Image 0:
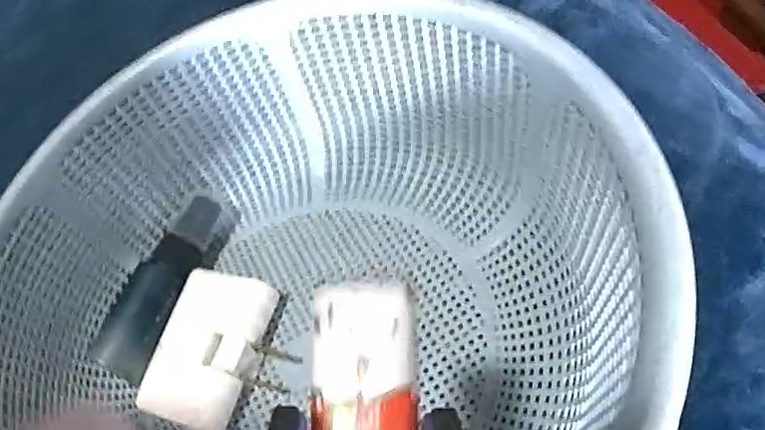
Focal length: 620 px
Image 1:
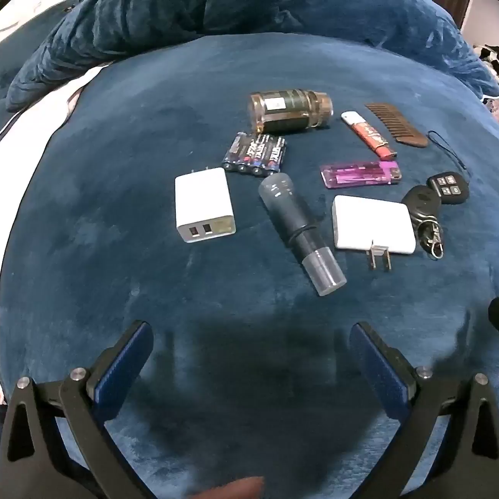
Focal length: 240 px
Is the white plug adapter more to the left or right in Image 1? Right
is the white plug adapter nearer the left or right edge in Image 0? Left
